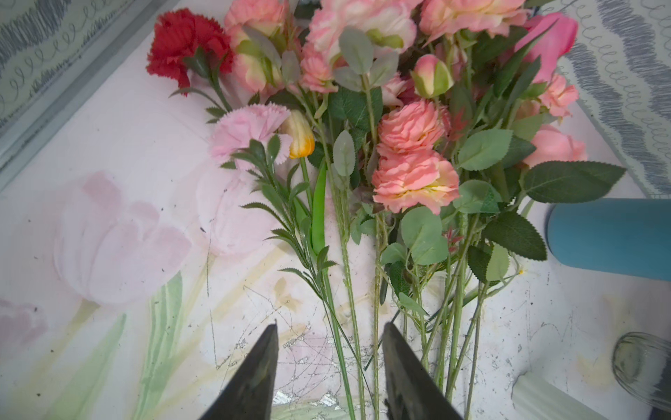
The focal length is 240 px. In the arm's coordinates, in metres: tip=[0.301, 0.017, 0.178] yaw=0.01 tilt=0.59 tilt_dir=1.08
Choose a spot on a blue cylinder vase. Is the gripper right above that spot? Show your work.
Blue cylinder vase: at (606, 244)
Where the gripper would land: (283, 262)
Error right in the picture: about 0.391 m
Error up in the picture: about 0.011 m
Picture right, in the arm's axes = (cos(yaw), sin(yaw)) = (cos(0.01), sin(0.01)) = (1.000, 0.010)
Picture up, in the arm's axes = (-sin(yaw), cos(yaw)) = (-0.010, 1.000)
Move = error right * picture right + error up * picture up = 0.391 * (1.000, 0.010) + 0.011 * (-0.010, 1.000) = (0.391, 0.015) m
Target = tip + move = (0.301, 0.017) + (0.391, 0.015) = (0.692, 0.032) m
Length of the move = sqrt(0.391^2 + 0.015^2) = 0.391 m
Lined up (within 0.02 m)? 0.391 >= 0.02, so no
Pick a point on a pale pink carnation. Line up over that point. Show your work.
Pale pink carnation: at (448, 16)
Where the gripper would land: (283, 262)
Error right in the picture: about 0.101 m
Error up in the picture: about 0.179 m
Picture right, in the arm's axes = (cos(yaw), sin(yaw)) = (cos(0.01), sin(0.01)) = (1.000, 0.010)
Picture up, in the arm's axes = (-sin(yaw), cos(yaw)) = (-0.010, 1.000)
Move = error right * picture right + error up * picture up = 0.101 * (1.000, 0.010) + 0.179 * (-0.010, 1.000) = (0.099, 0.180) m
Target = tip + move = (0.301, 0.017) + (0.099, 0.180) = (0.400, 0.197) m
Length of the move = sqrt(0.099^2 + 0.180^2) = 0.205 m
Lined up to begin with (within 0.02 m)? 0.205 >= 0.02, so no
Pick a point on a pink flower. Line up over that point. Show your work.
Pink flower: at (416, 177)
Where the gripper would land: (283, 262)
Error right in the picture: about 0.091 m
Error up in the picture: about 0.074 m
Picture right, in the arm's axes = (cos(yaw), sin(yaw)) = (cos(0.01), sin(0.01)) = (1.000, 0.010)
Picture up, in the arm's axes = (-sin(yaw), cos(yaw)) = (-0.010, 1.000)
Move = error right * picture right + error up * picture up = 0.091 * (1.000, 0.010) + 0.074 * (-0.010, 1.000) = (0.090, 0.075) m
Target = tip + move = (0.301, 0.017) + (0.090, 0.075) = (0.391, 0.092) m
Length of the move = sqrt(0.090^2 + 0.075^2) = 0.117 m
Lined up to begin with (within 0.02 m)? 0.117 >= 0.02, so no
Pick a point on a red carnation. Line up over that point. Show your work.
Red carnation: at (185, 31)
Where the gripper would land: (283, 262)
Error right in the picture: about -0.080 m
Error up in the picture: about 0.174 m
Picture right, in the arm's axes = (cos(yaw), sin(yaw)) = (cos(0.01), sin(0.01)) = (1.000, 0.010)
Picture up, in the arm's axes = (-sin(yaw), cos(yaw)) = (-0.010, 1.000)
Move = error right * picture right + error up * picture up = -0.080 * (1.000, 0.010) + 0.174 * (-0.010, 1.000) = (-0.082, 0.173) m
Target = tip + move = (0.301, 0.017) + (-0.082, 0.173) = (0.219, 0.190) m
Length of the move = sqrt((-0.082)^2 + 0.173^2) = 0.191 m
Lined up to begin with (within 0.02 m)? 0.191 >= 0.02, so no
